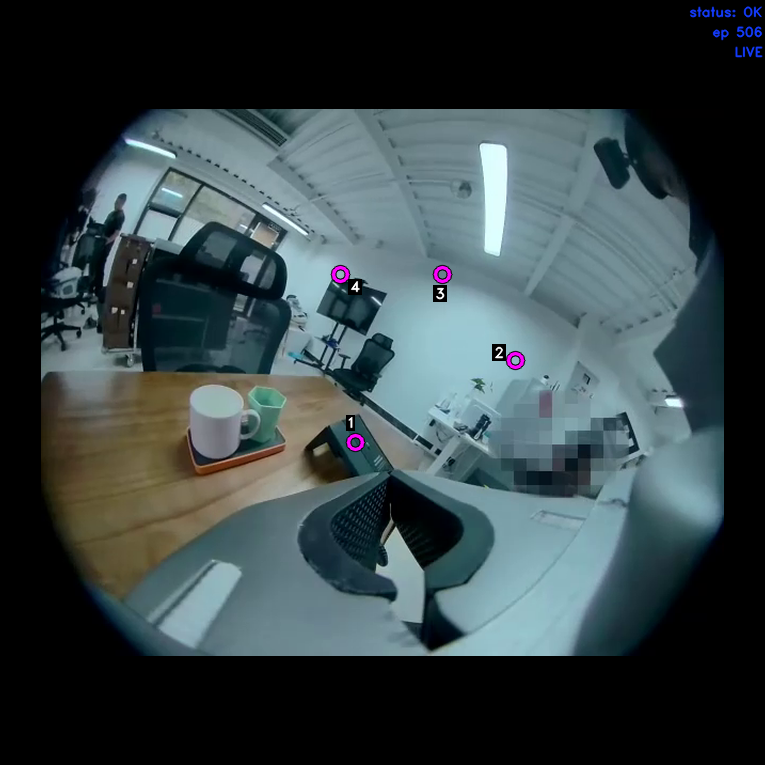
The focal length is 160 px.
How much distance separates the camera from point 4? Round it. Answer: 2.8 meters
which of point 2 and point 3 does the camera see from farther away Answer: point 3
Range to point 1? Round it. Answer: 0.3 meters
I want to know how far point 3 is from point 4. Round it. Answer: 2.0 meters
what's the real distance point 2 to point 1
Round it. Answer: 2.2 meters
